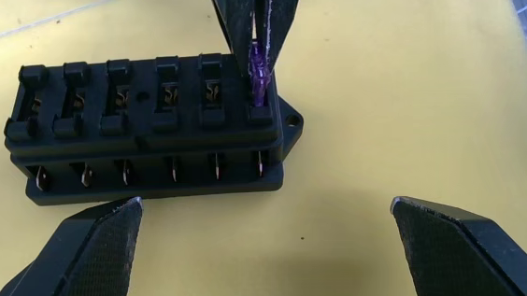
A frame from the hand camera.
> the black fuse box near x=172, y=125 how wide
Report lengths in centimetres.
4.7 cm
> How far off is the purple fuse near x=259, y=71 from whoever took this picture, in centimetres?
11.1 cm
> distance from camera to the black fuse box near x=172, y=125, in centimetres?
11.1 cm
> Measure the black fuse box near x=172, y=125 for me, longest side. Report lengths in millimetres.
98 mm
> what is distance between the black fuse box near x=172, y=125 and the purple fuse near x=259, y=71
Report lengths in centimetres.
3.1 cm
